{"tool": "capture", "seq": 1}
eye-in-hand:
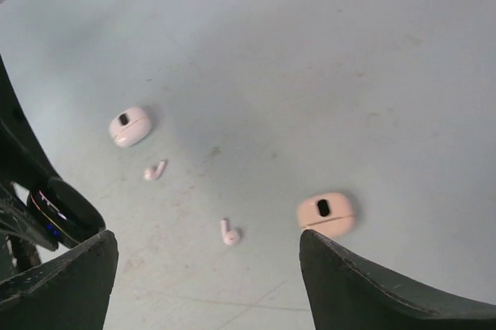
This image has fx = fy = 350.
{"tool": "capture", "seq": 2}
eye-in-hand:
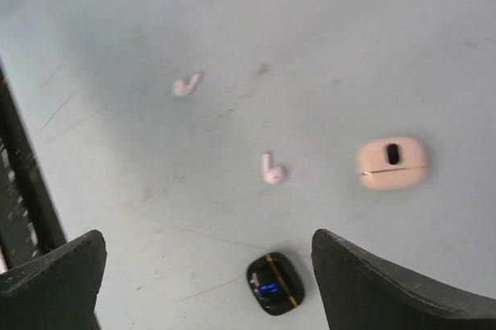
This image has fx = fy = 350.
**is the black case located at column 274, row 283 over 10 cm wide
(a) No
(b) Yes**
(a) No

